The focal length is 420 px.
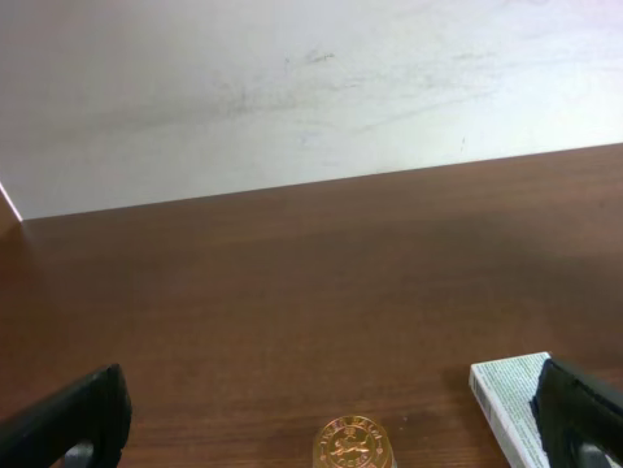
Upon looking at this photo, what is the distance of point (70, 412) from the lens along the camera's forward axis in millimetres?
78

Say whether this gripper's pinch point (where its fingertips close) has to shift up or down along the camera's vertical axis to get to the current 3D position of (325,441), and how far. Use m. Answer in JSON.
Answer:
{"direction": "down", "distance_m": 0.069}

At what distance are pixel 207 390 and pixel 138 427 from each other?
51 mm

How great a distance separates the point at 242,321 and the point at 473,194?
31.8 centimetres

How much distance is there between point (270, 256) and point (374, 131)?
9.45 inches

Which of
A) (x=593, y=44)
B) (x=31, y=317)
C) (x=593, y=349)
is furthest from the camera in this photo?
(x=593, y=44)

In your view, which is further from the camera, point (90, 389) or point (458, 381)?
point (458, 381)

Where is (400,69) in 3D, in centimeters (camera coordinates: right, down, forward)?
(11.5, -21.2, 53.7)

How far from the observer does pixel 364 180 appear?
23.74 inches

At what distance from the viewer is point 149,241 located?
1.827 ft

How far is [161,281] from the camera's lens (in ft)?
1.532

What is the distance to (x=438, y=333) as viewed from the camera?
0.325 m

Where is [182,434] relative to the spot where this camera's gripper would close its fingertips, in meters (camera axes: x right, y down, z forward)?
(-0.093, 0.103, 0.196)

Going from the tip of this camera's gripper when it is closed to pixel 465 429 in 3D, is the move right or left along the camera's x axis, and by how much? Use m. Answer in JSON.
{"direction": "right", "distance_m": 0.090}

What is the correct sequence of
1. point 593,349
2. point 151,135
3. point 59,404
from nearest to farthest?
point 59,404
point 593,349
point 151,135

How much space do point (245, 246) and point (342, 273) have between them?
0.447 feet

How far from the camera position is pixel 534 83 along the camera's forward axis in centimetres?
53.1

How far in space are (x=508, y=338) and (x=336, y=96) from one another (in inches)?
15.04

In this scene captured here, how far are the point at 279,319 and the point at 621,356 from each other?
262 millimetres

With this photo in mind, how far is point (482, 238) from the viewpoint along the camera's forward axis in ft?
1.394

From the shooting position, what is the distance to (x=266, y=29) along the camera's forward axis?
528mm

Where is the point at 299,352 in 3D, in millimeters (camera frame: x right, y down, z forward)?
(-9, 95, 336)

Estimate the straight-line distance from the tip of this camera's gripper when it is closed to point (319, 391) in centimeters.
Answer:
21.9

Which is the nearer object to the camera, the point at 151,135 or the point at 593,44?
the point at 593,44

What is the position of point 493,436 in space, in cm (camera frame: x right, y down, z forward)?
(11.0, 12.2, 24.6)

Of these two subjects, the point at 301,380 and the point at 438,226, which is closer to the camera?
the point at 301,380

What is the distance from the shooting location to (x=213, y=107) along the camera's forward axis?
0.582 meters
